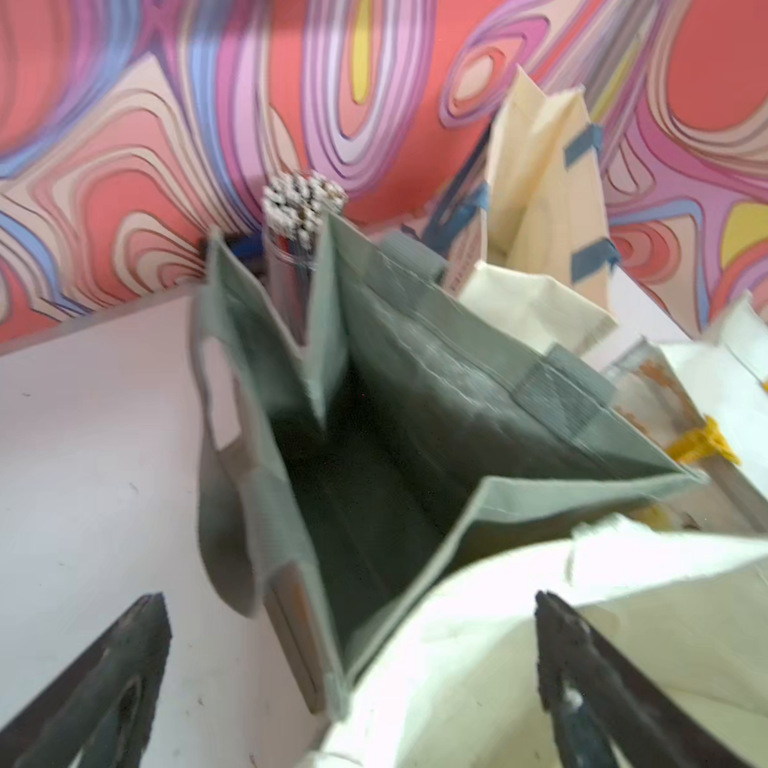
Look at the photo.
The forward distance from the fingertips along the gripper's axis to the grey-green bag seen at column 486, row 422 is 0.178 meters.
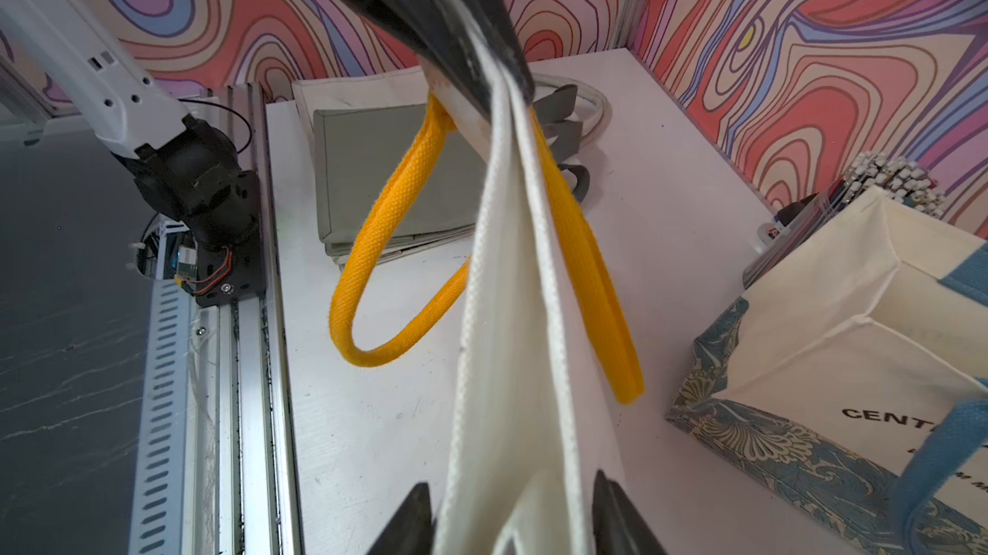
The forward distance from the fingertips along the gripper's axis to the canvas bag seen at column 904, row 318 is 0.193 meters.
